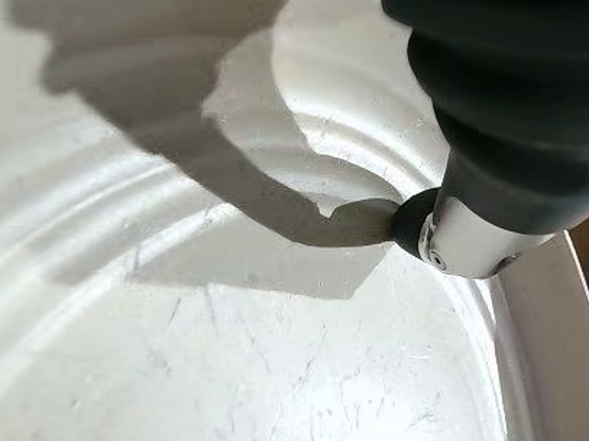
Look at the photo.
Estimate the camera's range to the surface at 445,284. Give it in millimetres. No need to be exact. Number only.
Answer:
131
Along the viewing direction, how far away is the surface at 482,177? Give it in millimetres. No need to be exact. Number only.
Answer:
63
Give me the depth of the surface at 73,269. Give it in millimetres. No need to be exact. Number only.
Answer:
76
Could you check which is nearer to the camera, the surface at 416,239 or the surface at 83,119?
Answer:
surface at 83,119
